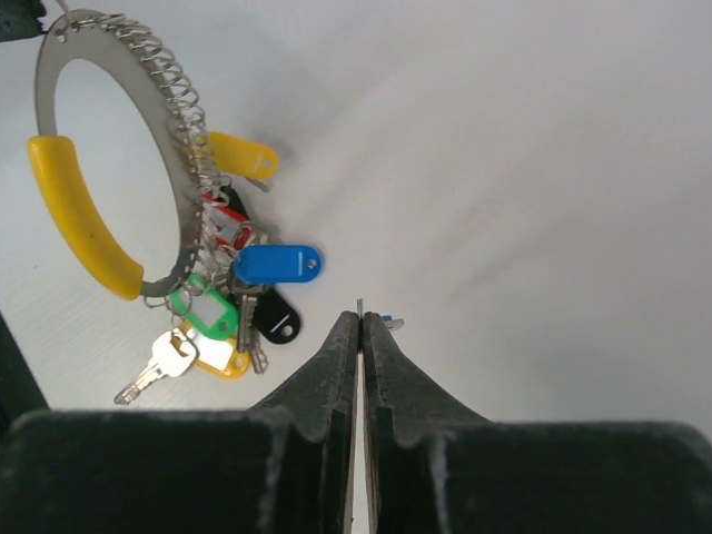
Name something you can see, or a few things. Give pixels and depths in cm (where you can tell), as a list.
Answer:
- yellow sleeve (79, 217): 18.0 cm
- ring (46, 85)
- coil spring (180, 100)

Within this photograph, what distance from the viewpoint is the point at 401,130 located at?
0.983 ft

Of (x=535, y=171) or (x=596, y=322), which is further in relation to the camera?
(x=535, y=171)

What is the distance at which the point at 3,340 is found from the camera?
0.294 m

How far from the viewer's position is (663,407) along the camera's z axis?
0.749ft

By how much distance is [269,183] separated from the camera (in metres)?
0.300

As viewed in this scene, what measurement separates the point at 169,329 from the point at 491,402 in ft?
0.597

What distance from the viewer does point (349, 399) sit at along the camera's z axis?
8.4 cm

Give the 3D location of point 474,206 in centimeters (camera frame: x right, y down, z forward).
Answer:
(6.9, -3.5, 27.6)

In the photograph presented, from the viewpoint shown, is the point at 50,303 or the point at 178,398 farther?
the point at 50,303

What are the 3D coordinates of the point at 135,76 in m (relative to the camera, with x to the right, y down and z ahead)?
(-0.093, -0.081, 0.203)

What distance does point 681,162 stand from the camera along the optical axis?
0.268m

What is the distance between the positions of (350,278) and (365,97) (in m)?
0.124

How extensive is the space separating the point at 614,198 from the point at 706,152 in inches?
2.40

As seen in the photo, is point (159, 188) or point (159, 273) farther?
point (159, 188)

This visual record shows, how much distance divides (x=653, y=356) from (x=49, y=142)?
0.280 m

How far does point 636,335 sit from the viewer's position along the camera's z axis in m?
0.241

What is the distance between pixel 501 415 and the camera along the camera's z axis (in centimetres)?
23.8
